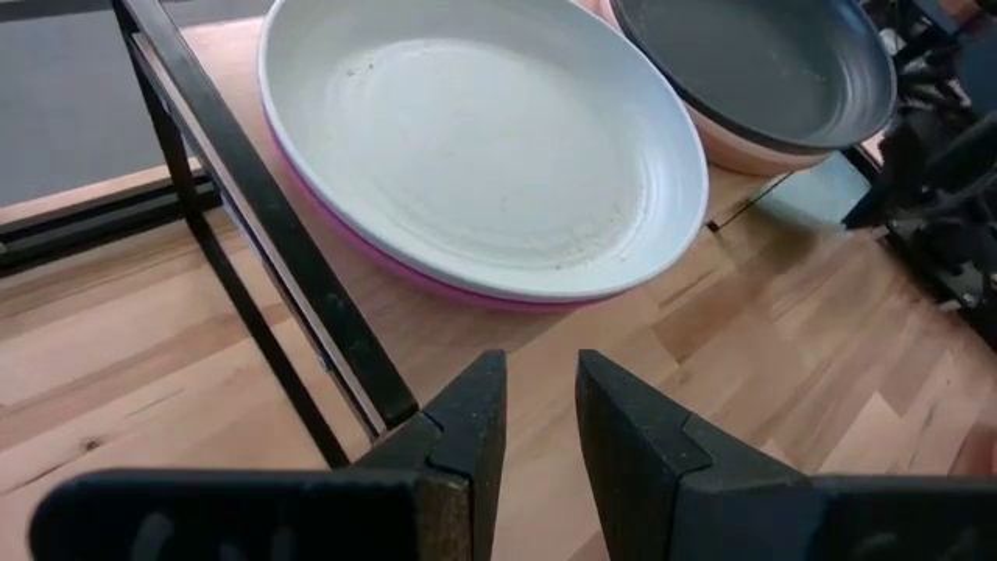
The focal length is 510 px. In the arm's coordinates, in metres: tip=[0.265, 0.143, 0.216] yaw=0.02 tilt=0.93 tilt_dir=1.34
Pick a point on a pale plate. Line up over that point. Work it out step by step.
Pale plate: pixel (483, 125)
Spot straight below the gripper: (397, 508)
Gap right in the image: about 0.001 m
Gap up in the image: about 0.148 m
Image right, in the arm's axes = (cos(yaw), sin(yaw)) = (cos(0.02), sin(0.02)) = (1.000, 0.020)
Image up, in the arm's axes = (-sin(yaw), cos(yaw)) = (-0.020, 1.000)
Move = gap right * image right + gap up * image up = 0.001 * (1.000, 0.020) + 0.148 * (-0.020, 1.000) = (-0.002, 0.148) m
New position = tip + move = (0.265, 0.143) + (-0.002, 0.148) = (0.263, 0.291) m
Distance to move = sqrt((-0.002)^2 + 0.148^2) = 0.148 m
Already lined up (within 0.02 m)? 0.148 >= 0.02, so no
